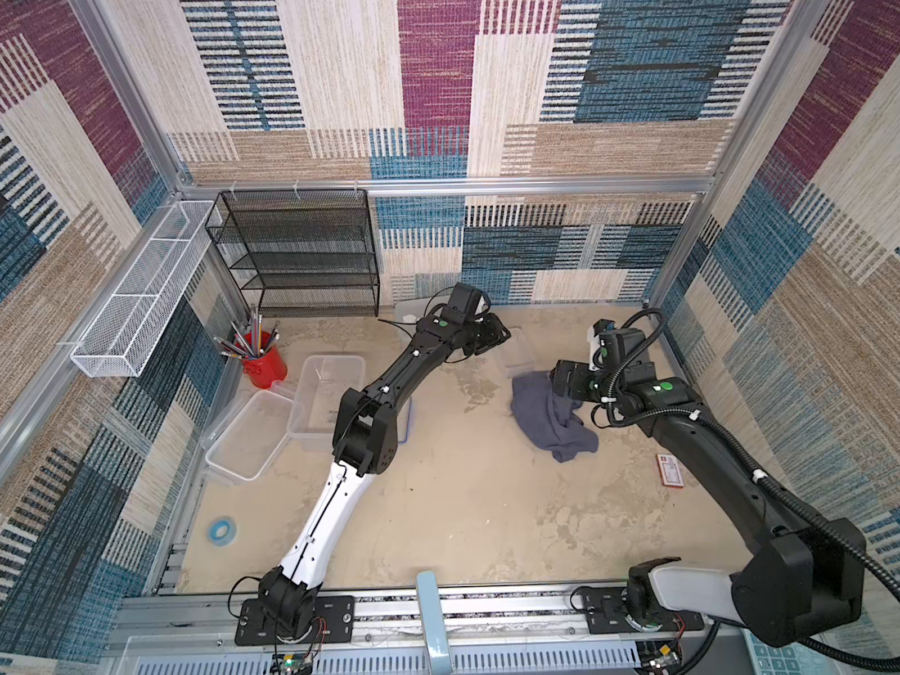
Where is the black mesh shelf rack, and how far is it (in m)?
(299, 259), 1.137 m
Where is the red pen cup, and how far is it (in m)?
(264, 368), 1.005 m
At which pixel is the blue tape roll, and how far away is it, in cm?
(221, 531), 84.7 cm
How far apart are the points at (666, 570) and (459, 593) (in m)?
0.362
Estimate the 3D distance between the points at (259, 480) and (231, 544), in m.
0.131
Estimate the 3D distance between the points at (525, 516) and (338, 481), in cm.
40.5
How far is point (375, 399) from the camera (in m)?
0.665
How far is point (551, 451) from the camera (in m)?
0.941
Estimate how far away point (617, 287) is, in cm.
122.9
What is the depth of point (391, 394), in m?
0.678
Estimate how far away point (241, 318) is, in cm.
123.5
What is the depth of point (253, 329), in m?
1.020
